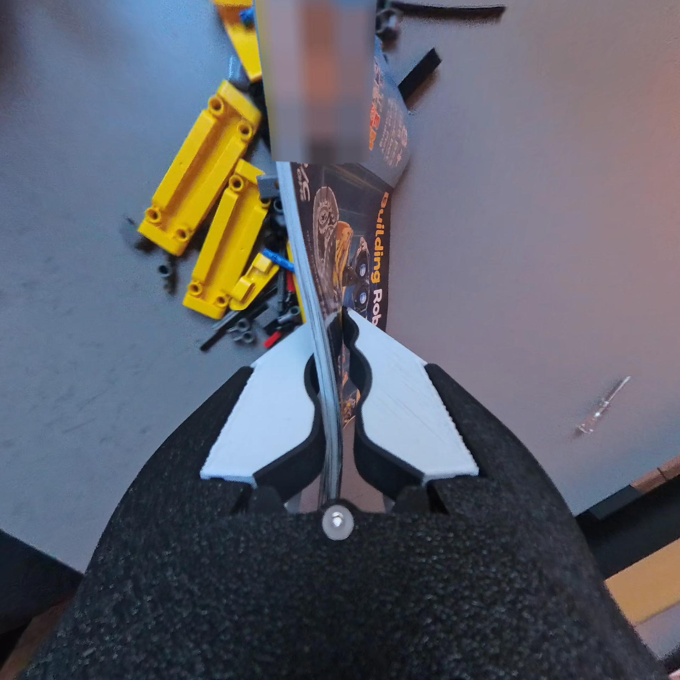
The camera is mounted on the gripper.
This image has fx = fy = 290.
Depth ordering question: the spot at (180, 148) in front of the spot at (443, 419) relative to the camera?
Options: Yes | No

No

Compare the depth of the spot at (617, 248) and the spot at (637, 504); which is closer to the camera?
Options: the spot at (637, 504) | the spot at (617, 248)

the spot at (617, 248)

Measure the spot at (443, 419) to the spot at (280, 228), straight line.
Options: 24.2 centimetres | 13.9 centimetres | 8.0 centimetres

13.9 centimetres

